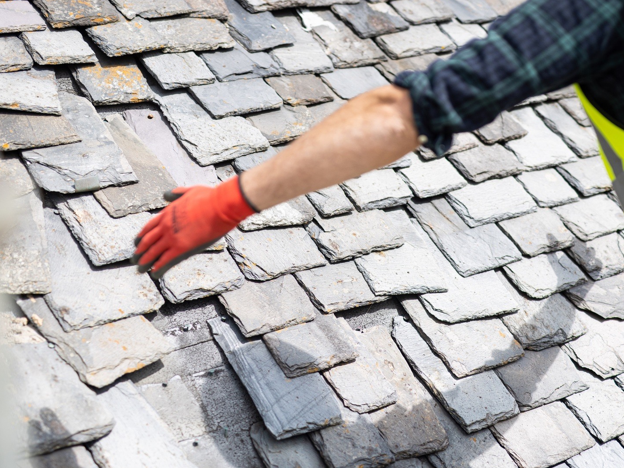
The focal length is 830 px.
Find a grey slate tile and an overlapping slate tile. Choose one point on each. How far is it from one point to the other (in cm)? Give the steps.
Grey slate tile: at (91, 284), depth ≈ 123.0 cm
Overlapping slate tile: at (52, 401), depth ≈ 112.0 cm
Difference across the image ≈ 15.8 cm
Depth difference = 123.0 - 112.0 = 11.0 cm
Distance = √(difference across the image² + depth difference²) = √(15.8² + 11.0²) = 19.3 cm
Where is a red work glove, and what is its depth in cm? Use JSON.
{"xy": [189, 224], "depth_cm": 109.9}
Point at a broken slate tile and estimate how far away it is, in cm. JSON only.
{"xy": [101, 344], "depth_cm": 118.8}
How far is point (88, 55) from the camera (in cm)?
141.5
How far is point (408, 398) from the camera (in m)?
1.383
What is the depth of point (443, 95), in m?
0.965
